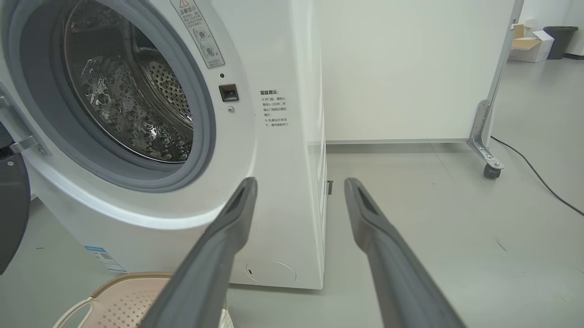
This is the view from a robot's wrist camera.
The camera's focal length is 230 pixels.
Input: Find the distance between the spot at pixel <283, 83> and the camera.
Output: 23.9 centimeters from the camera.
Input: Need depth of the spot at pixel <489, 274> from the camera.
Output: About 47.8 centimeters from the camera.
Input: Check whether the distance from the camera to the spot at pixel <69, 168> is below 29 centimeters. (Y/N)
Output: N
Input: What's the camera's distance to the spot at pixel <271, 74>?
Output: Close to 23.5 centimeters.
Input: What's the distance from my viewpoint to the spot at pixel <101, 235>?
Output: I'd estimate 47.3 centimeters.
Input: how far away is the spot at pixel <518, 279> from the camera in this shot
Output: Maybe 45.8 centimeters.
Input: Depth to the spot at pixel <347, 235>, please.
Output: The camera is 61.4 centimeters from the spot at pixel <347, 235>.
